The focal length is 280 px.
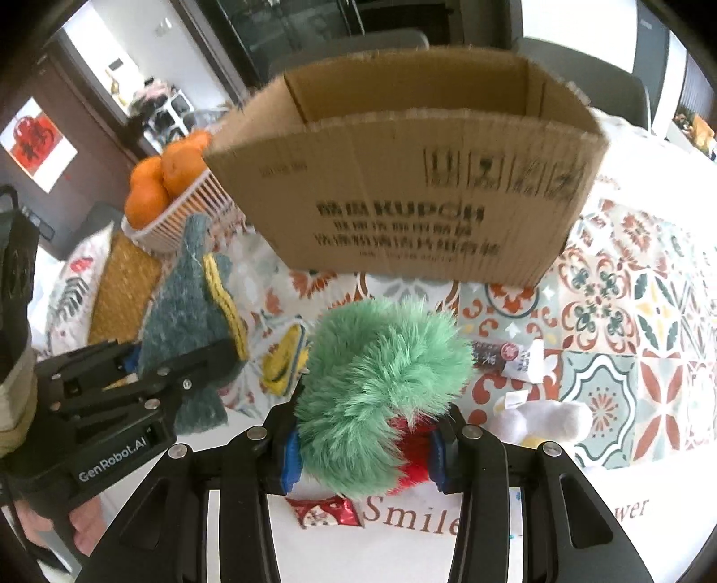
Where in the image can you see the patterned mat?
(628,314)

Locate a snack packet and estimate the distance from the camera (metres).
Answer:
(507, 354), 0.178 metres

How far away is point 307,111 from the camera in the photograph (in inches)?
9.04

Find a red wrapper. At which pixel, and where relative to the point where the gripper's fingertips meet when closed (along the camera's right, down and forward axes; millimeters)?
(327,511), offset (-27, 113, 33)

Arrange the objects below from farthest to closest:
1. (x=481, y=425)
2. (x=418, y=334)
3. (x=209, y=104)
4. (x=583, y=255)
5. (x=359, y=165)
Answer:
(x=209, y=104) > (x=583, y=255) > (x=481, y=425) > (x=359, y=165) > (x=418, y=334)

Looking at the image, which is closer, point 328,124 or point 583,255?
point 328,124

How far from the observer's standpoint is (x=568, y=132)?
7.5 centimetres

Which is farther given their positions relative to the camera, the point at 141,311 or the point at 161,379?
the point at 141,311

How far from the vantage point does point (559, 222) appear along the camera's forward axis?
0.126m

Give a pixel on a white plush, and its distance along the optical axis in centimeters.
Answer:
(547, 421), 11.5 centimeters

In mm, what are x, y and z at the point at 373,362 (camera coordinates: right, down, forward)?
(3, 15, 75)

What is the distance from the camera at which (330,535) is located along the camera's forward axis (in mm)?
168

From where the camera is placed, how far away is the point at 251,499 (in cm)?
4.7

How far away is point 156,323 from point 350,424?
11.5cm

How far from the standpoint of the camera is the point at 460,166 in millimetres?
114

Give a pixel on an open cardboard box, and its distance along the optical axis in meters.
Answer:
[403,188], 0.138 meters

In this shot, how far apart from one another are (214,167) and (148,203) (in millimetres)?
235

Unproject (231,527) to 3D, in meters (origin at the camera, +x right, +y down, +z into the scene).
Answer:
(-0.027, 0.044, 0.038)

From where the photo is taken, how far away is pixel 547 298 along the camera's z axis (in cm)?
20.0

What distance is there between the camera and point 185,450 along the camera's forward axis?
0.204ft

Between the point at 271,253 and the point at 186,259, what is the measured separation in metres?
0.184

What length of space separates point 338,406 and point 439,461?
3.2 cm
